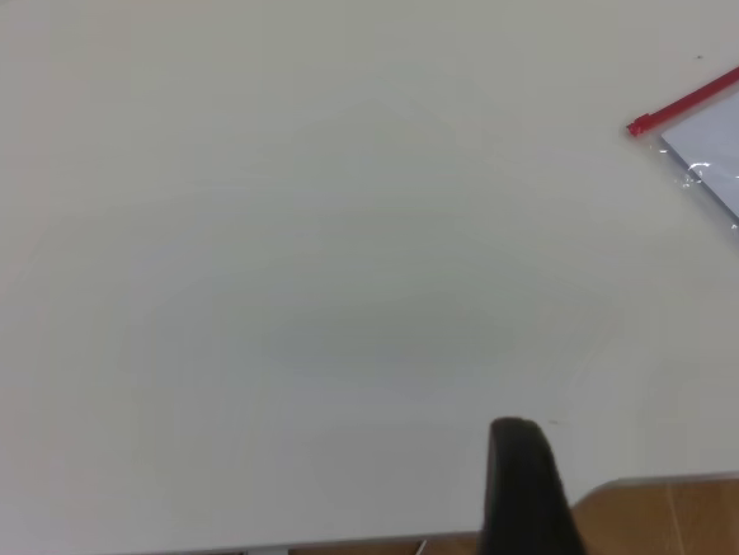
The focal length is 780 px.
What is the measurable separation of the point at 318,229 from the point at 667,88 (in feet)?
0.898

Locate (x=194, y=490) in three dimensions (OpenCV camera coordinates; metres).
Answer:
(-0.100, 0.122, 0.445)

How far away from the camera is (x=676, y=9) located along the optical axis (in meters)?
0.598

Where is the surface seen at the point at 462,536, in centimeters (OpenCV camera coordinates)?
(5.2, 14.6, 43.5)

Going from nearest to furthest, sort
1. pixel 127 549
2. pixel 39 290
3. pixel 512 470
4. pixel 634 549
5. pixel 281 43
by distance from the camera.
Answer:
pixel 512 470, pixel 127 549, pixel 39 290, pixel 281 43, pixel 634 549

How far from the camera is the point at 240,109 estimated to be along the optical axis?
1.861ft

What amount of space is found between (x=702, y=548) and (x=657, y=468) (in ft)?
2.666

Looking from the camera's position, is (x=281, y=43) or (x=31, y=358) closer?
(x=31, y=358)

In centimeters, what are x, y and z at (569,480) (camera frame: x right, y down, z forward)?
(11.4, 11.6, 44.2)

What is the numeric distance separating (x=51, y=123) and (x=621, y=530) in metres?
0.965

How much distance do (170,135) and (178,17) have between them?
0.362 feet

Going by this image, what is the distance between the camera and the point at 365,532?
43.2 centimetres

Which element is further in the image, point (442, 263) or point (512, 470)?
point (442, 263)

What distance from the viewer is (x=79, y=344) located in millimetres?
489

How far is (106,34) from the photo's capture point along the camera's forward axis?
60.2 cm

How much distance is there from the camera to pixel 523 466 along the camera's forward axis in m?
0.105

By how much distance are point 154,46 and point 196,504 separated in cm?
34.5

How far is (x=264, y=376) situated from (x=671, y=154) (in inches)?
12.44

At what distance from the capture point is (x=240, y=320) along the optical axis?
0.493 m

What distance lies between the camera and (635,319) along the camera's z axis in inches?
19.12

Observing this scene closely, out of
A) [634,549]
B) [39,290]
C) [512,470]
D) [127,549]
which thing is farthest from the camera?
[634,549]

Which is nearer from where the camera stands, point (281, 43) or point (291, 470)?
point (291, 470)

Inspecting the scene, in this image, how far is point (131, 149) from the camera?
55.5 cm
